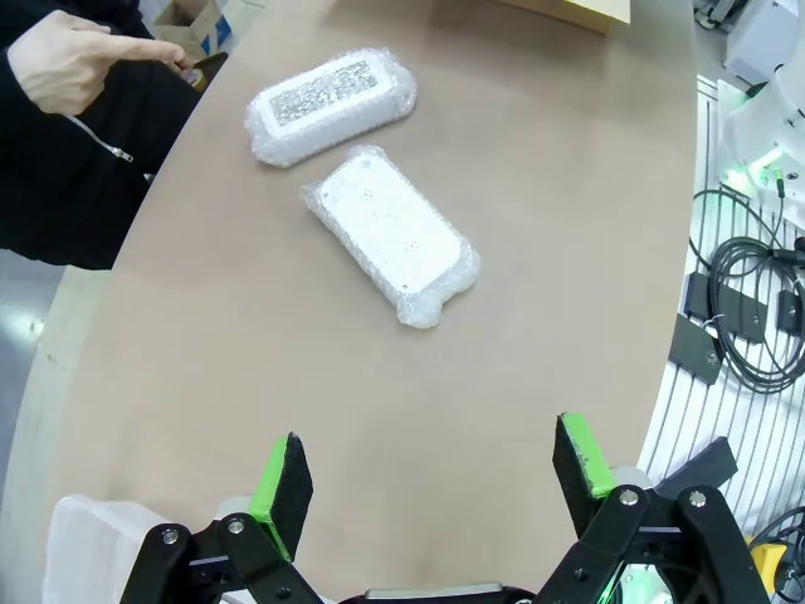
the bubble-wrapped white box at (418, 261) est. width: 80 millimetres
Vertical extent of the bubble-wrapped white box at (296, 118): 51 millimetres
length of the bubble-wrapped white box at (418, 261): 154 millimetres
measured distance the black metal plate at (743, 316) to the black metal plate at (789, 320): 104 millimetres
